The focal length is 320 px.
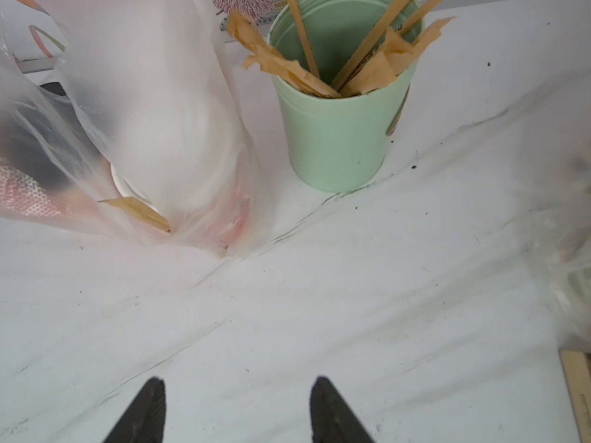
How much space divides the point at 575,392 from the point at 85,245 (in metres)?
0.498

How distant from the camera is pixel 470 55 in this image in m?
0.401

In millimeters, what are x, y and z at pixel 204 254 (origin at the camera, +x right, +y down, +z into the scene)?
(-106, 35, 360)

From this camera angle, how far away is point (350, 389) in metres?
0.316

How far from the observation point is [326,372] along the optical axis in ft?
1.053

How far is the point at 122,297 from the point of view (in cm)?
35.3

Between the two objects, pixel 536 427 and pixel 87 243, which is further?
pixel 87 243

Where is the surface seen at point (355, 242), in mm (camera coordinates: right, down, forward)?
(58, 20, 352)

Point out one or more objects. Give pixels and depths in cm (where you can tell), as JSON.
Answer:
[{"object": "packed bag", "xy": [174, 137]}, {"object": "green cup", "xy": [339, 137], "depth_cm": 26.0}]

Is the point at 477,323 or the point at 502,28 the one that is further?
the point at 502,28

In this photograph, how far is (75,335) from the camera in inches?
13.57

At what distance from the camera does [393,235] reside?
35.3cm

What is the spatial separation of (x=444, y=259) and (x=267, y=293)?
0.570 ft

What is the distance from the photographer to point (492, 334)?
323mm

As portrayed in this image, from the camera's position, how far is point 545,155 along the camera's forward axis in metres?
0.363

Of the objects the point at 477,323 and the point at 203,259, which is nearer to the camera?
the point at 477,323

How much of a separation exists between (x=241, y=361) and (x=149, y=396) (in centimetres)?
26.5

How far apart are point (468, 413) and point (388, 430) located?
0.217 feet
